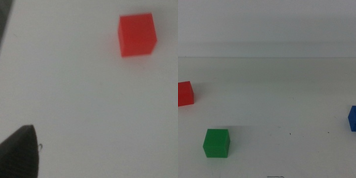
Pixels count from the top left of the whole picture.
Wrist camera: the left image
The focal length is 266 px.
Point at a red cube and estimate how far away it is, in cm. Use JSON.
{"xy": [137, 34], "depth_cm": 38.5}
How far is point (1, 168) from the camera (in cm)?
8.4
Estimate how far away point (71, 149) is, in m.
0.377
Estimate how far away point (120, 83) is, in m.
0.414
